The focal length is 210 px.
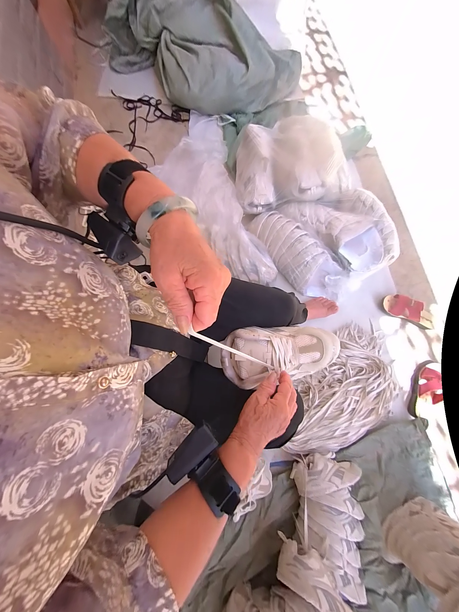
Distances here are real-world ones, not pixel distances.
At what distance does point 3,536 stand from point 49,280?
156 millimetres

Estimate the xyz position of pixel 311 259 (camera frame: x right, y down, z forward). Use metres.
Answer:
(0.288, -0.164, 0.728)

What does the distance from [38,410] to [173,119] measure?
131.2 cm

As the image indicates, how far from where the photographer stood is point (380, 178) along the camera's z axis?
1038mm

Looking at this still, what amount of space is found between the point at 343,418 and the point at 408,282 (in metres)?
0.668

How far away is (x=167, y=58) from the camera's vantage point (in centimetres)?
90.4

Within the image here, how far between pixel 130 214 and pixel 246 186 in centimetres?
70.0

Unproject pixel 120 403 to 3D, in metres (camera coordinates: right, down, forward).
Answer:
(-0.097, 0.087, 0.184)

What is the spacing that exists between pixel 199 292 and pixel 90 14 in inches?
73.81

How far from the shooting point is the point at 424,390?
0.777 meters

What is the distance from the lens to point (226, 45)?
90.9 cm

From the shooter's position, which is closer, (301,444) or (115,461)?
(115,461)

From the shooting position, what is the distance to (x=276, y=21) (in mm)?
1180

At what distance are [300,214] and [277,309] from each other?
1.670 ft

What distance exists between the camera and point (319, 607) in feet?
1.507

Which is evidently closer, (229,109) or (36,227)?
(36,227)

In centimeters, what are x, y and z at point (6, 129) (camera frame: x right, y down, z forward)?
(-17.6, -13.9, 16.3)

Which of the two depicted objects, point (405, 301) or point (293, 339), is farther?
point (405, 301)

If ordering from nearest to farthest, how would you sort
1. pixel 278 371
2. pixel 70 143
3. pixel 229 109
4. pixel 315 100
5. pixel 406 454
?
pixel 70 143 → pixel 278 371 → pixel 406 454 → pixel 229 109 → pixel 315 100

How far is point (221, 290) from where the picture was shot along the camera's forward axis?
0.602 ft

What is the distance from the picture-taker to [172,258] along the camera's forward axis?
0.175 m

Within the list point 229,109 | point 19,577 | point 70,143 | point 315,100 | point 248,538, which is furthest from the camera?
point 315,100

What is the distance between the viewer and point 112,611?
0.535 feet
